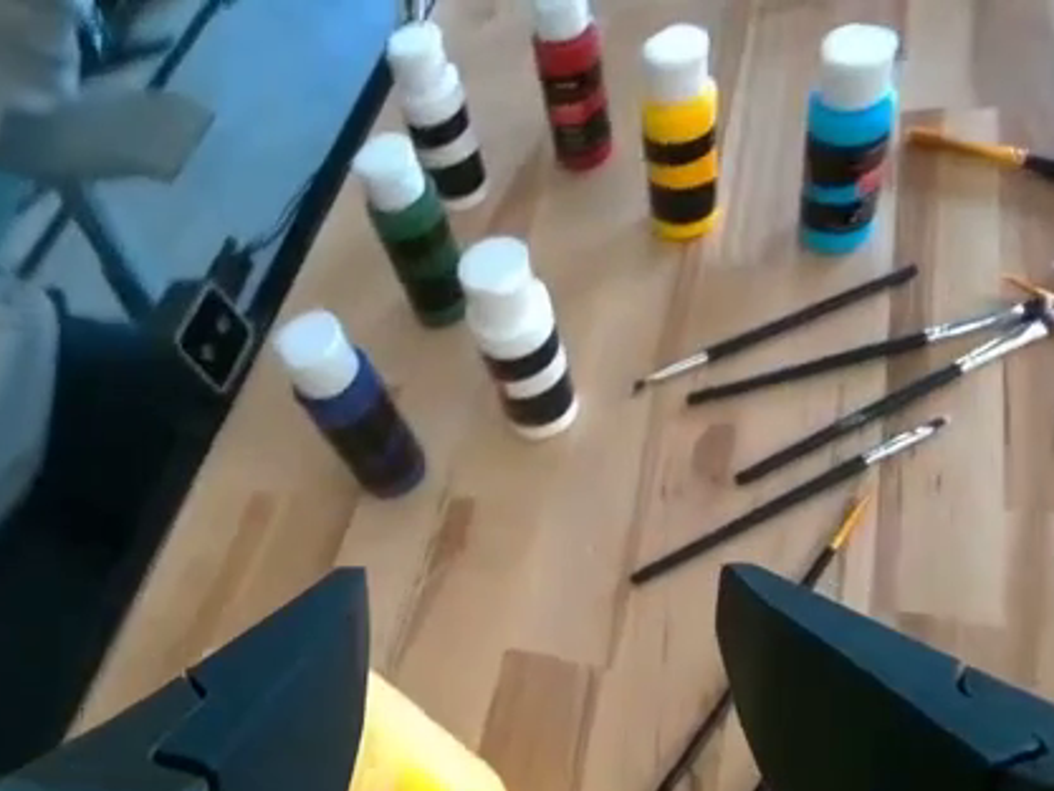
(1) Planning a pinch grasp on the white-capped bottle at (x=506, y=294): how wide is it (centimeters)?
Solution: I'd estimate 3.2 centimeters.
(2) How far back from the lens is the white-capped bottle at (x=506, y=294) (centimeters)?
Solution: It's about 30.0 centimeters away.
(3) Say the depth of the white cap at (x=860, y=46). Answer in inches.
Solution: That's 12.3 inches.
